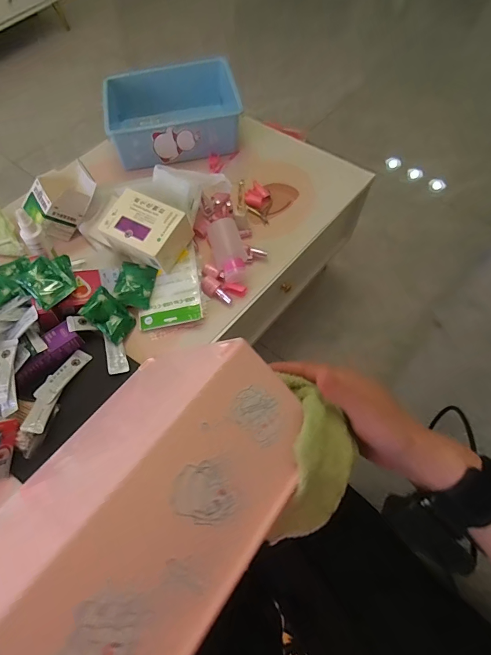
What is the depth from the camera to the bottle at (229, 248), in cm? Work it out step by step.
Opposite edges: (219, 218), (237, 281)
Actual span across the line of sight ≈ 12.4 cm
Span in the image = √((237 − 219)² + (281 − 218)²) = 66 px
Focal length ≈ 380 px
Distance = focal length × actual span ÷ span in the image = 380 × 12.4 ÷ 66 = 71.4 cm
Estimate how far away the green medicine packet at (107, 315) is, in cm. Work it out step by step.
Opposite edges: (89, 298), (129, 333)
Actual span across the line of sight ≈ 9.5 cm
Span in the image = √((129 − 89)² + (333 − 298)²) = 53 px
Distance = focal length × actual span ÷ span in the image = 380 × 9.5 ÷ 53 = 68.1 cm
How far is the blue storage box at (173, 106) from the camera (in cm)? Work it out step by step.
Opposite edges: (104, 126), (242, 103)
Actual span across the line of sight ≈ 35.0 cm
Span in the image = √((242 − 104)² + (126 − 103)²) = 140 px
Distance = focal length × actual span ÷ span in the image = 380 × 35.0 ÷ 140 = 95.0 cm
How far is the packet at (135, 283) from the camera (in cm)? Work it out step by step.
Opposite edges: (139, 264), (127, 307)
Actual span across the line of sight ≈ 8.4 cm
Span in the image = √((139 − 127)² + (307 − 264)²) = 45 px
Distance = focal length × actual span ÷ span in the image = 380 × 8.4 ÷ 45 = 70.9 cm
